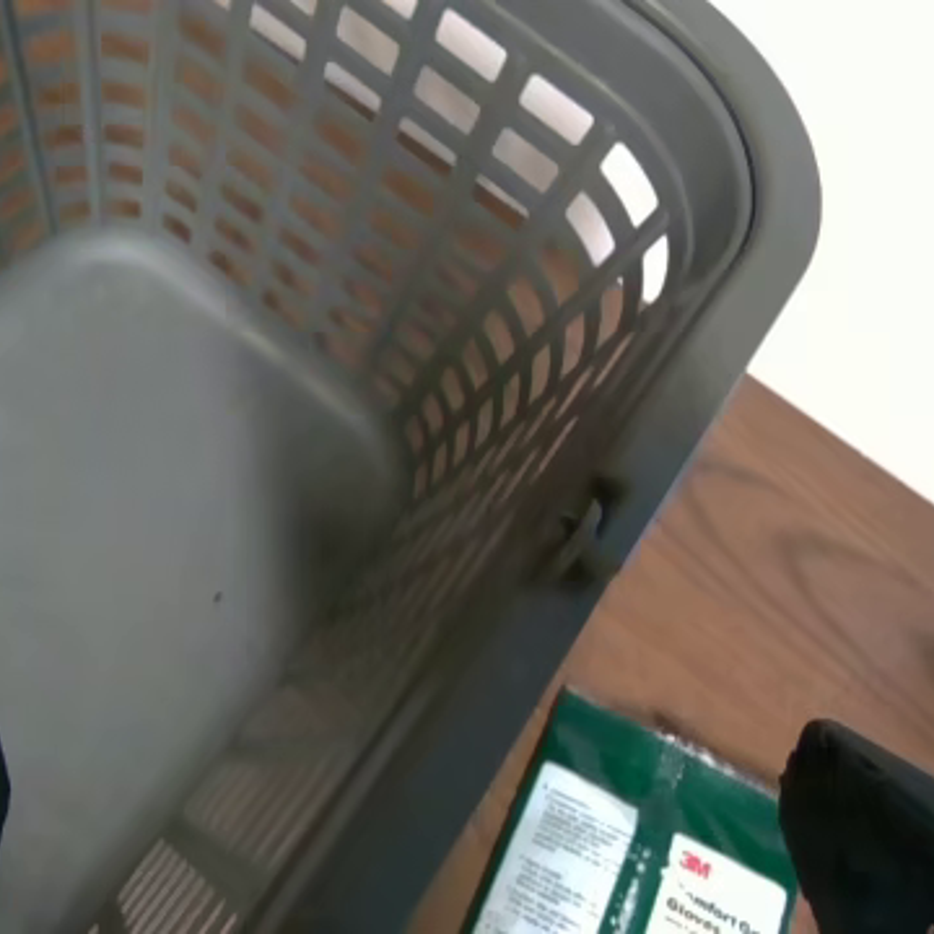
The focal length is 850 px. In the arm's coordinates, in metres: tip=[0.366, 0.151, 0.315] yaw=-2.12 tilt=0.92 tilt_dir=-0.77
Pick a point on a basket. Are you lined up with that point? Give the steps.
Basket: pixel (652, 338)
Where the gripper would land if lowered vertically: (195, 827)
Error right in the image ≈ 0.085 m
Error up in the image ≈ 0.113 m
Image right, in the arm's axes = (cos(yaw), sin(yaw)) = (cos(-2.12), sin(-2.12)) = (-0.522, -0.853)
Image up, in the arm's axes = (-sin(yaw), cos(yaw)) = (0.853, -0.522)
Move = error right × image right + error up × image up = 0.085 × (-0.522, -0.853) + 0.113 × (0.853, -0.522) = (0.052, -0.131) m
Goal = tip + move = (0.366, 0.151) + (0.052, -0.131) = (0.418, 0.020) m
Length of the move = √(0.052² + (-0.131)²) = 0.141 m
Lined up (within 0.02 m)? 0.141 ≥ 0.02, so no
